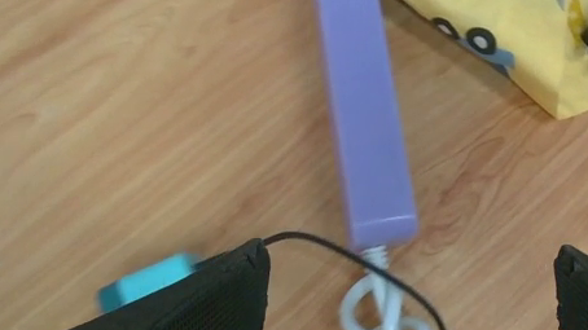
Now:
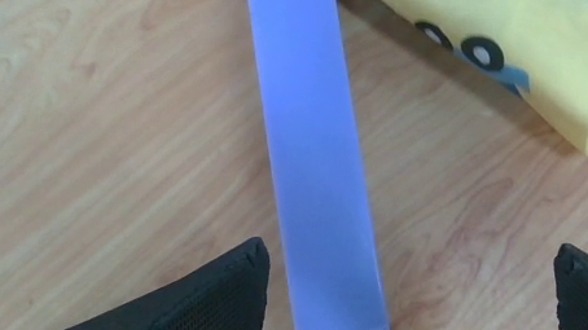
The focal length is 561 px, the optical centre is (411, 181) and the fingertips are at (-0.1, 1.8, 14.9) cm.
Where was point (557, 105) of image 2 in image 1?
[535, 80]
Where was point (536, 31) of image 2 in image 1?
[520, 26]
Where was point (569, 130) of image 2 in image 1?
[544, 100]
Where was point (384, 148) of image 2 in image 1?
[407, 113]
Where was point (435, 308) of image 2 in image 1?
[446, 230]
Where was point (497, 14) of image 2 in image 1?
[492, 13]
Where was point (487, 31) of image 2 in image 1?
[484, 25]
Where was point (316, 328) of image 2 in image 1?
[368, 212]
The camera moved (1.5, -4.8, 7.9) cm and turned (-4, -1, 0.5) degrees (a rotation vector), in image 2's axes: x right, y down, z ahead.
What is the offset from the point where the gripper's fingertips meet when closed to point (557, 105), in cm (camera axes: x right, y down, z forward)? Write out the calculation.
In image 1: (535, 80)
Lens distortion: small
Corrected for the turn = (535, 80) rotated by (4, 1, -0.5) degrees = (546, 37)
Disparity in y = 37 - 105 = -68 px
Pixels from centre = 37 - 181 = -144 px
Depth = (focal length × move down - pixels from centre × move ahead) / disparity = (561 × (-4.8) - (-144) × 7.9) / (-68) = (-2692.8 - (-1137.6)) / (-68) = -1555.2 / (-68) = 22.9 cm
Right of the camera = (x - centre x) × depth / focal length = (557 - 411) × 22.9 / 561 = 6.0 cm
Down from the camera = (y - centre y) × depth / focal length = (105 - 181) × 22.9 / 561 = -3.1 cm
Offset = (right, down, depth) - fingertips = (6.0, -3.1, 22.9) - (-0.1, 1.8, 14.9) = (6.1, -4.9, 8.0) cm
Between the fingers? no
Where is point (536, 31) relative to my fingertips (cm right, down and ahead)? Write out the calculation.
In image 1: (520, 26)
Lens distortion: small
Corrected for the turn = (520, 26) rotated by (4, 1, -0.5) degrees = (531, -19)
Disparity in y = -19 - 31 = -50 px
Pixels from centre = -19 - 181 = -200 px
Depth = (focal length × move down - pixels from centre × move ahead) / disparity = (561 × (-4.8) - (-200) × 7.9) / (-50) = (-2692.8 - (-1580)) / (-50) = -1112.8 / (-50) = 22.3 cm
Right of the camera = (x - centre x) × depth / focal length = (536 - 411) × 22.3 / 561 = 5.0 cm
Down from the camera = (y - centre y) × depth / focal length = (31 - 181) × 22.3 / 561 = -6.0 cm
Offset = (right, down, depth) - fingertips = (5.0, -6.0, 22.3) - (-0.1, 1.8, 14.9) = (5.1, -7.8, 7.4) cm
Between the fingers? no
